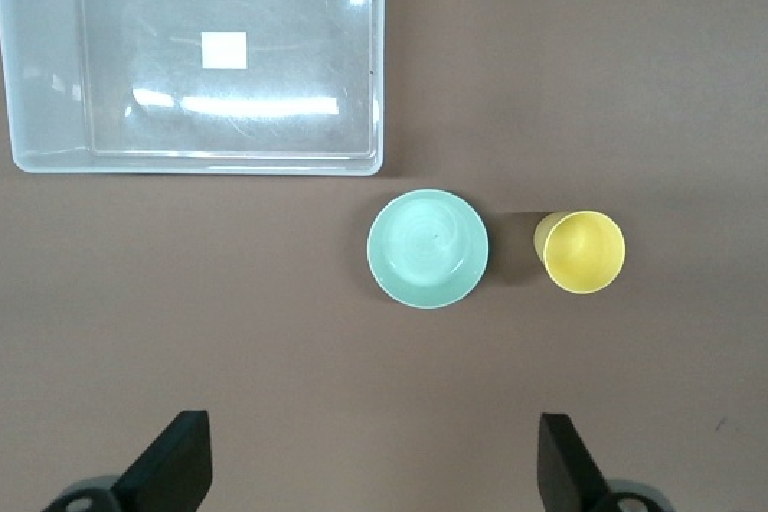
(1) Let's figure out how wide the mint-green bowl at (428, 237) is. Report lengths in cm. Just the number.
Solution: 12.0
